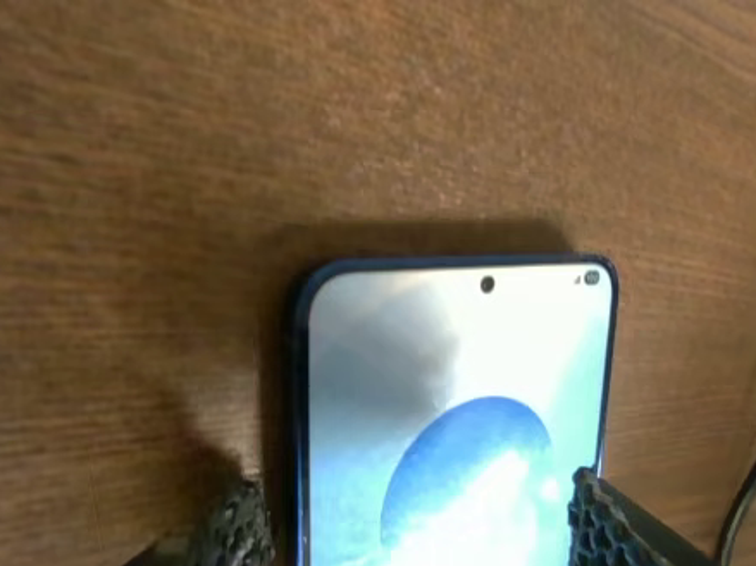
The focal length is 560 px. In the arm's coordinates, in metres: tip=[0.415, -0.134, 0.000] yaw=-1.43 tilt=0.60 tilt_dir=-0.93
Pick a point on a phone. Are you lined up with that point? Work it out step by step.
Phone: at (455, 350)
Spot straight below the gripper: (390, 487)
Gap right in the image ≈ 0.014 m
Gap up in the image ≈ 0.024 m
Image right, in the arm's axes = (cos(yaw), sin(yaw)) = (cos(-1.43), sin(-1.43)) = (0.140, -0.990)
Image up, in the arm's axes = (-sin(yaw), cos(yaw)) = (0.990, 0.140)
Move = gap right · image right + gap up · image up = 0.014 · (0.140, -0.990) + 0.024 · (0.990, 0.140) = (0.026, -0.011) m
Target = tip + move = (0.415, -0.134) + (0.026, -0.011) = (0.441, -0.145) m
Distance to move = √(0.026² + (-0.011)²) = 0.028 m
Lined up (within 0.02 m)? 0.028 ≥ 0.02, so no
